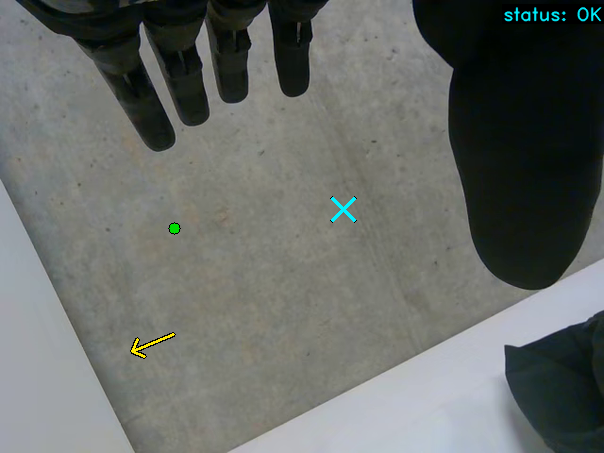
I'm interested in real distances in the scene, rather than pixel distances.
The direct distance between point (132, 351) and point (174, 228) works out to 0.235 m.
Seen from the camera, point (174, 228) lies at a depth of 0.675 m.
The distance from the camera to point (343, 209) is 0.715 m.
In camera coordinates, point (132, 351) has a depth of 0.668 m.
